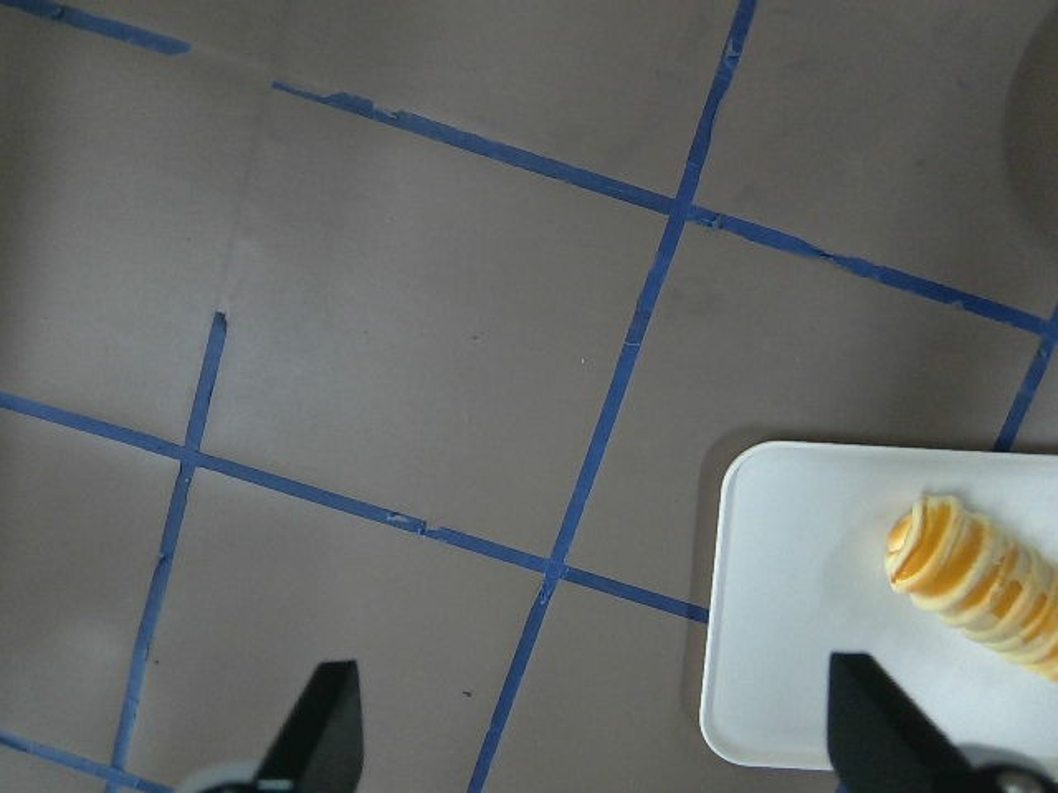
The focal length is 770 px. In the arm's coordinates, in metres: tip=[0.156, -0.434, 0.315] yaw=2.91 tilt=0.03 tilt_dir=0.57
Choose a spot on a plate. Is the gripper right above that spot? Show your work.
Plate: at (810, 511)
Going straight down, the gripper lands at: (568, 427)
Offset right in the picture ≈ 0.150 m
Offset up in the picture ≈ -0.056 m
Picture right, in the arm's axes = (cos(yaw), sin(yaw)) = (cos(2.91), sin(2.91)) = (-0.973, 0.230)
Picture up, in the arm's axes = (-sin(yaw), cos(yaw)) = (-0.230, -0.973)
Move = offset right × picture right + offset up × picture up = 0.150 × (-0.973, 0.230) + (-0.056) × (-0.230, -0.973) = (-0.133, 0.089) m
New position = tip + move = (0.156, -0.434) + (-0.133, 0.089) = (0.023, -0.345) m
Length of the move = √((-0.133)² + 0.089²) = 0.160 m
Lined up (within 0.02 m)? 0.160 ≥ 0.02, so no
